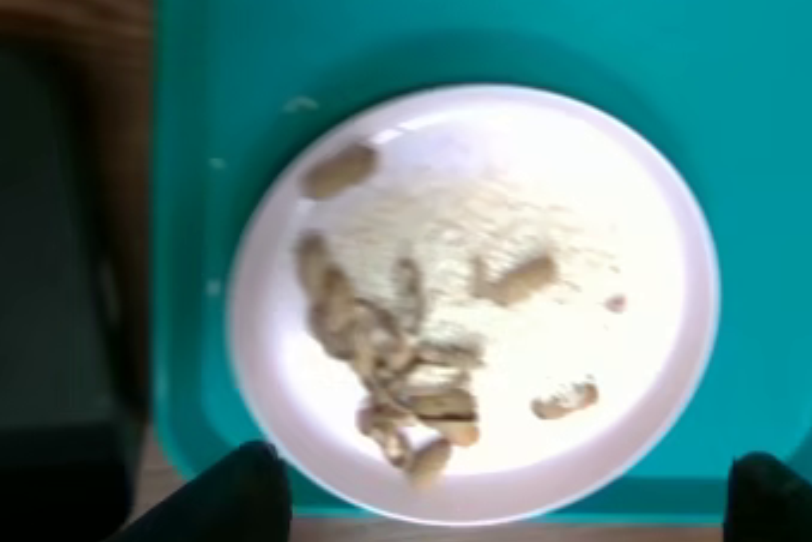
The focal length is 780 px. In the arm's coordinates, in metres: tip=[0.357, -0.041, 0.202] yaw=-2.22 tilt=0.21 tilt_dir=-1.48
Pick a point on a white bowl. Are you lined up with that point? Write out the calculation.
White bowl: pixel (451, 133)
Where the gripper would land: (420, 130)
Gap right in the image ≈ 0.011 m
Gap up in the image ≈ -0.002 m
Image right, in the arm's axes = (cos(yaw), sin(yaw)) = (cos(-2.22), sin(-2.22)) = (-0.605, -0.797)
Image up, in the arm's axes = (-sin(yaw), cos(yaw)) = (0.797, -0.605)
Move = gap right · image right + gap up · image up = 0.011 · (-0.605, -0.797) + (-0.002) · (0.797, -0.605) = (-0.008, -0.008) m
Goal = tip + move = (0.357, -0.041) + (-0.008, -0.008) = (0.349, -0.049) m
Length of the move = √((-0.008)² + (-0.008)²) = 0.011 m
Lined up (within 0.02 m)? 0.011 < 0.02, so yes
